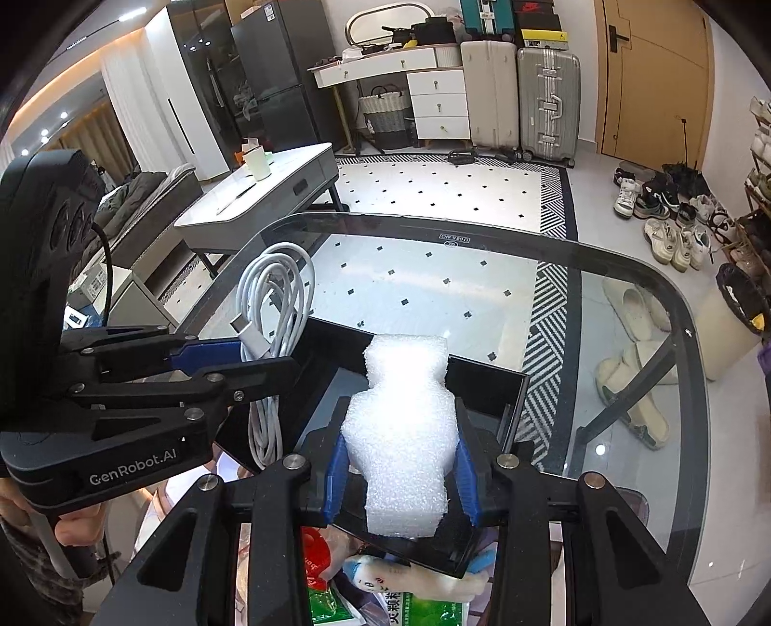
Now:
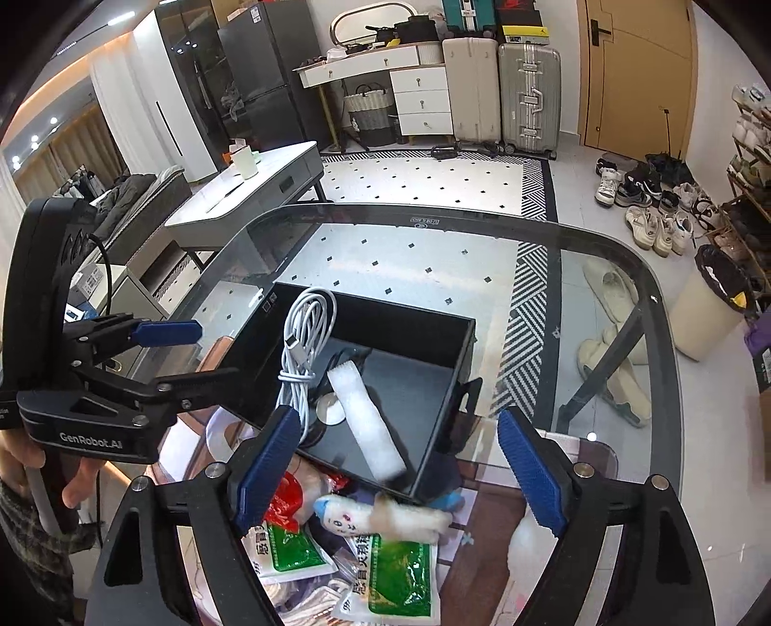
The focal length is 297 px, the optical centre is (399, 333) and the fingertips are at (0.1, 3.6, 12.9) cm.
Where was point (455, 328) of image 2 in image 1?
[506, 384]
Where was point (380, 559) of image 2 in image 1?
[412, 614]
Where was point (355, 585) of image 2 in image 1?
out of view
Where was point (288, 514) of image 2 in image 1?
[314, 574]
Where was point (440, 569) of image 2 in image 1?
[472, 619]
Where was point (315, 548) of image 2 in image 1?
[343, 603]
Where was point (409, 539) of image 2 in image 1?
[447, 598]
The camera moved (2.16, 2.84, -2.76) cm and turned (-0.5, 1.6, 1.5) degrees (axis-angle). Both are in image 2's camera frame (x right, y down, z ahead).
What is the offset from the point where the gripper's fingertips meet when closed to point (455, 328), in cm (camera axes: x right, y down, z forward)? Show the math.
In image 1: (506, 384)
Lens distortion: small
With the camera's turn undone = (506, 384) rotated by (0.5, -1.6, -1.5) degrees = (498, 378)
Parallax in y = 378 − 328 = 50 px
Pixels from centre = 378 − 333 = 45 px
Depth = (focal length × move down − pixels from centre × move ahead) / parallax = (297 × 2.84 − 45 × (-2.76)) / 50 = (843.48 − (-124.2)) / 50 = 967.68 / 50 = 19.4 cm
Right of the camera = (x − centre x) × depth / focal length = (455 − 399) × 19.4 / 297 = 3.7 cm
Down from the camera = (y − centre y) × depth / focal length = (328 − 333) × 19.4 / 297 = -0.3 cm
From the fingertips = (right, down, depth) − fingertips = (3.7, -0.3, 19.4) − (0.1, 3.6, 12.9) = (3.6, -3.9, 6.5) cm
Between the fingers? no
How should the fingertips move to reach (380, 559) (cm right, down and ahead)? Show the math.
In image 1: (412, 614)
Lens distortion: too large to triangulate
Estimated depth ≈ 15.1 cm
Right of the camera ≈ -1.3 cm
Down from the camera ≈ 14.7 cm
From the fingertips = (right, down, depth) − fingertips = (-1.3, 14.7, 15.1) − (0.1, 3.6, 12.9) = (-1.4, 11.1, 2.2) cm
Between the fingers? no
